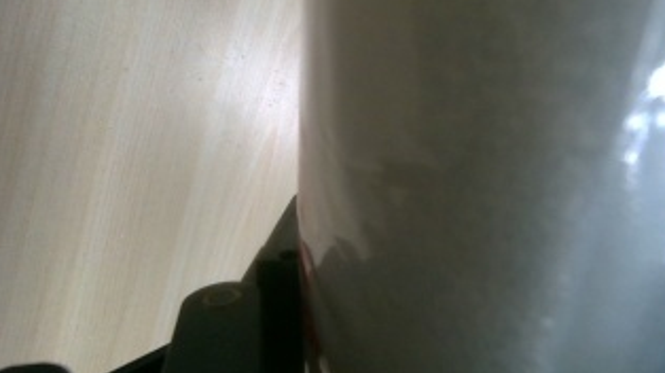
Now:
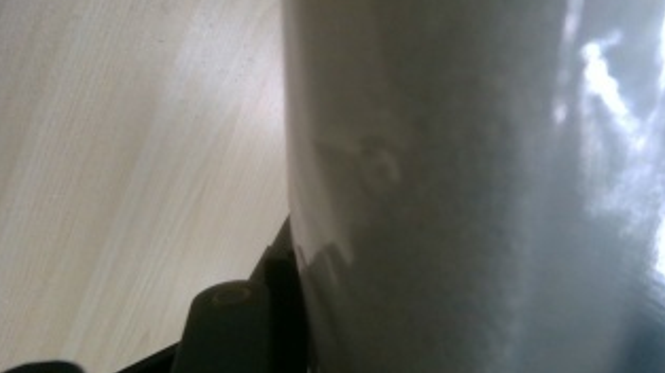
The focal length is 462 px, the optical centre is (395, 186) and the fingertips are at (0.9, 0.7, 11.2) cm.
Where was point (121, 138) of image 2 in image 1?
[174, 175]
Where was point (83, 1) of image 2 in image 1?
[130, 53]
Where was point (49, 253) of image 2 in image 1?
[124, 289]
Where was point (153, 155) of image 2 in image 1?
[204, 187]
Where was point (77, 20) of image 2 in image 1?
[126, 71]
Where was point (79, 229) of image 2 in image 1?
[146, 264]
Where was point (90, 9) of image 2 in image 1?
[136, 60]
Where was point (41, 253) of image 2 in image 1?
[117, 290]
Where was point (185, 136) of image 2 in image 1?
[229, 165]
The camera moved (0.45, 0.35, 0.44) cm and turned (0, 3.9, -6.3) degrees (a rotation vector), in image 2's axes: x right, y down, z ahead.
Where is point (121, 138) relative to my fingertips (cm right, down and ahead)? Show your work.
Match in image 1: (174, 175)
Lens distortion: small
With the camera's turn undone = (174, 175) rotated by (0, -3.9, 6.3) degrees = (137, 148)
Shift in x = 137 - 121 = 16 px
Pixels from centre = 137 - 395 = -258 px
Depth = (focal length * move right - pixels from centre * move ahead) / shift = (462 * 0.45 - (-258) * 0.44) / 16 = (207.9 - (-113.52)) / 16 = 321.42 / 16 = 20.1 cm
Right of the camera = (x - centre x) * depth / focal length = (121 - 395) * 20.1 / 462 = -11.9 cm
Down from the camera = (y - centre y) * depth / focal length = (138 - 186) * 20.1 / 462 = -2.1 cm
Offset = (right, down, depth) - fingertips = (-11.9, -2.1, 20.1) - (0.9, 0.7, 11.2) = (-12.8, -2.8, 8.9) cm
Between the fingers? no
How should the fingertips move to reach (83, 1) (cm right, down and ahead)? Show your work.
Match in image 1: (130, 53)
Lens distortion: small
With the camera's turn undone = (130, 53) rotated by (0, -3.9, 6.3) degrees = (104, 16)
Shift in x = 104 - 83 = 21 px
Pixels from centre = 104 - 395 = -291 px
Depth = (focal length * move right - pixels from centre * move ahead) / shift = (462 * 0.45 - (-291) * 0.44) / 21 = (207.9 - (-128.04)) / 21 = 335.94 / 21 = 16.0 cm
Right of the camera = (x - centre x) * depth / focal length = (83 - 395) * 16.0 / 462 = -10.8 cm
Down from the camera = (y - centre y) * depth / focal length = (1 - 186) * 16.0 / 462 = -6.4 cm
Offset = (right, down, depth) - fingertips = (-10.8, -6.4, 16.0) - (0.9, 0.7, 11.2) = (-11.7, -7.1, 4.8) cm
Between the fingers? no
